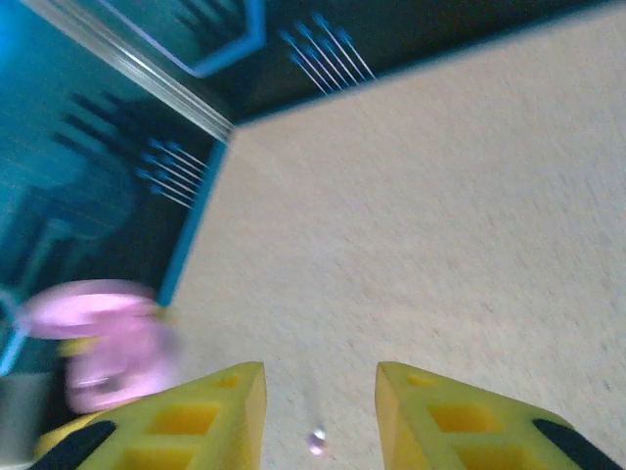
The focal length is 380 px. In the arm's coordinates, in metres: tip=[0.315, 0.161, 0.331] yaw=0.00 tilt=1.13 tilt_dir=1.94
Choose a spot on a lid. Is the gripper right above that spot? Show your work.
Lid: at (70, 310)
Where the gripper would land: (560, 442)
Error right in the image ≈ -0.136 m
Error up in the image ≈ 0.046 m
Image right, in the arm's axes = (cos(yaw), sin(yaw)) = (cos(0.00), sin(0.00)) = (1.000, 0.000)
Image up, in the arm's axes = (-sin(yaw), cos(yaw)) = (0.000, 1.000)
Move = error right * image right + error up * image up = -0.136 * (1.000, 0.000) + 0.046 * (0.000, 1.000) = (-0.136, 0.046) m
New position = tip + move = (0.315, 0.161) + (-0.136, 0.046) = (0.179, 0.207) m
Distance to move = sqrt((-0.136)^2 + 0.046^2) = 0.144 m
Lined up (within 0.02 m)? 0.144 >= 0.02, so no
